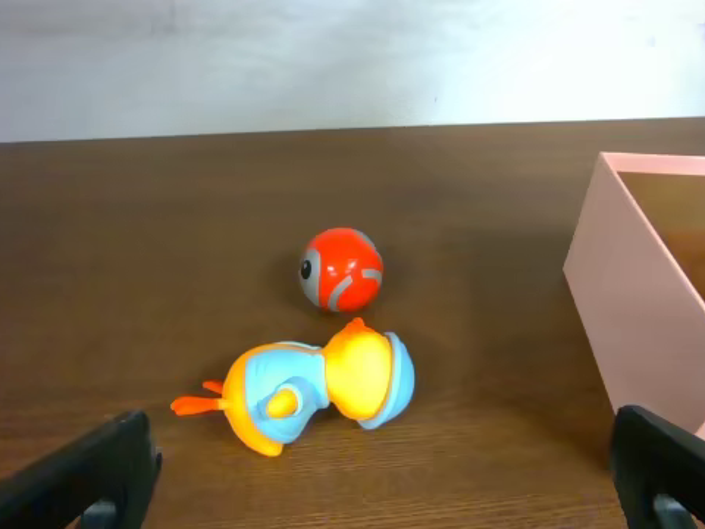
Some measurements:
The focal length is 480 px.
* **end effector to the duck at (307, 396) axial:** 11.3 cm.
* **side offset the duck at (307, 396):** Left 3.9 cm.
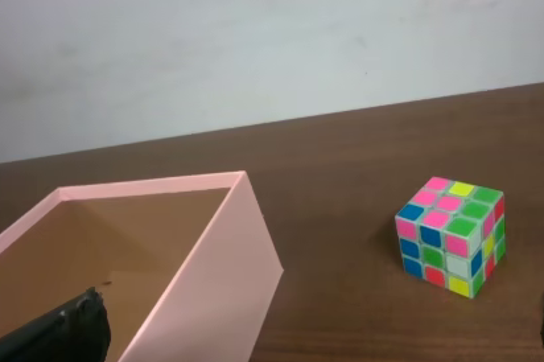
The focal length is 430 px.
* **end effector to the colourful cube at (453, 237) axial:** 15.9 cm.
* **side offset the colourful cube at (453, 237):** Right 8.9 cm.
